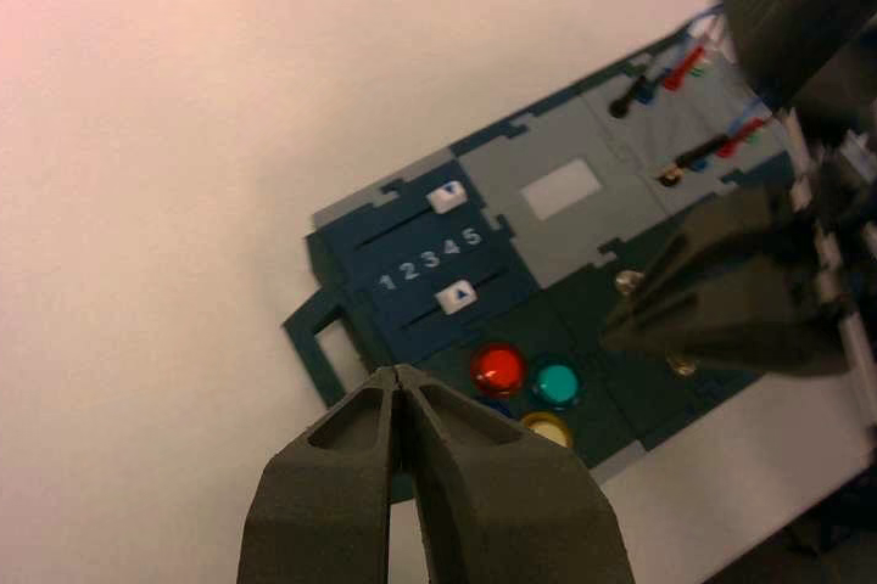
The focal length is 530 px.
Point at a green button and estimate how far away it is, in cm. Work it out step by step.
Location: (557, 385)
Edges: (538, 374), (577, 394)
Apparent size = sqrt((577 - 538)^2 + (394 - 374)^2) = 44 px
Physical size: about 2.5 cm
Distance from the camera = focal length * physical size / apparent size = 530 * 2.5 / 44 = 30.1 cm
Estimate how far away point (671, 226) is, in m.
0.339
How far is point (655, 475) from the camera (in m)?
0.347
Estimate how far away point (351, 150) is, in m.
0.398
